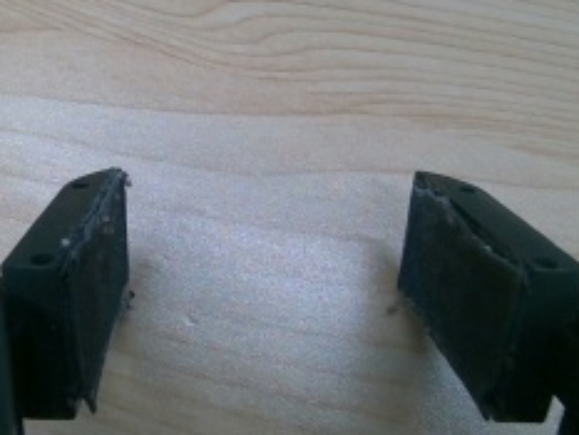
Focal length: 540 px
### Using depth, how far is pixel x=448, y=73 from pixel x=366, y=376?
I get 8 cm.

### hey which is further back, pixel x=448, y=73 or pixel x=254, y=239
The farther one is pixel x=448, y=73.

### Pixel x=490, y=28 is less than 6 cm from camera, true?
no

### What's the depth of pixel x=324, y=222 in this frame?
Its depth is about 11 cm.

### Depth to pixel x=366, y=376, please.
The camera is 10 cm from pixel x=366, y=376.

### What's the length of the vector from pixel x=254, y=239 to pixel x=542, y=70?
About 9 cm.

